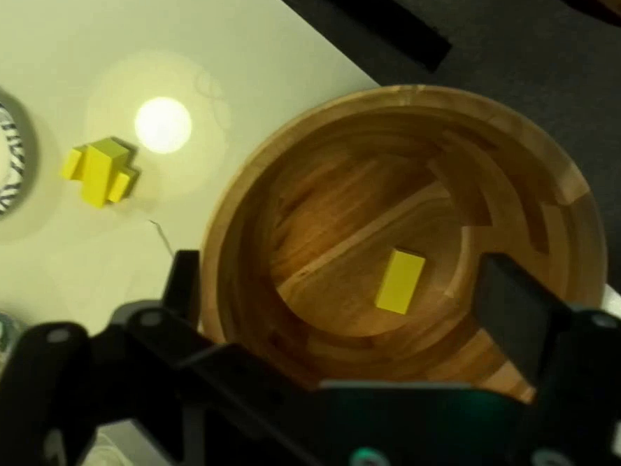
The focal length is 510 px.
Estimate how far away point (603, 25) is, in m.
1.208
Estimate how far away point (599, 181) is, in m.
1.284
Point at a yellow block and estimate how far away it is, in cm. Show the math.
Pixel: (405, 264)
Edges: (390, 310), (409, 253)
Apparent span = sqrt((409 - 390)**2 + (310 - 253)**2) = 60 px
Actual span ~ 5.9 cm
Depth = focal length * actual span / apparent span = 510 * 5.9 / 60 = 50.1 cm
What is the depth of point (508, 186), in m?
0.424
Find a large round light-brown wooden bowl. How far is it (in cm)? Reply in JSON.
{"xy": [414, 169], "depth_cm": 48.1}
